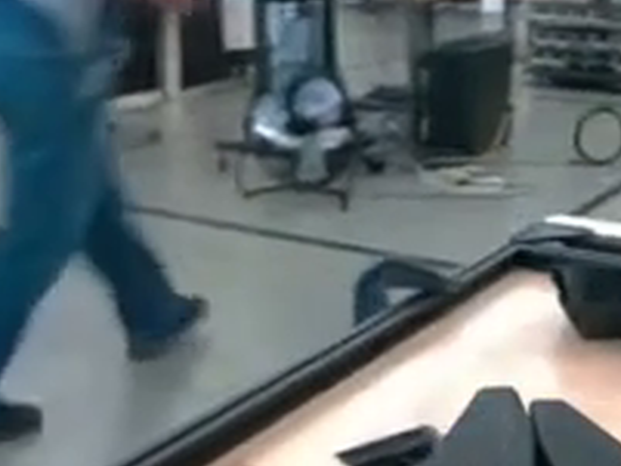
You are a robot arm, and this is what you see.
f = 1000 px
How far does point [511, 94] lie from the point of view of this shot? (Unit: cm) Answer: 467.3 centimeters
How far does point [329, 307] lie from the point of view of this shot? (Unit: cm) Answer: 308.5 centimeters
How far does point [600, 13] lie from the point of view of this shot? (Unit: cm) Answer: 479.4 centimeters
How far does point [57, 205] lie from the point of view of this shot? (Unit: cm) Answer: 231.4 centimeters
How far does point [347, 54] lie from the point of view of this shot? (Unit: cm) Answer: 483.4 centimeters
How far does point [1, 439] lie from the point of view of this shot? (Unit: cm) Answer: 251.6 centimeters
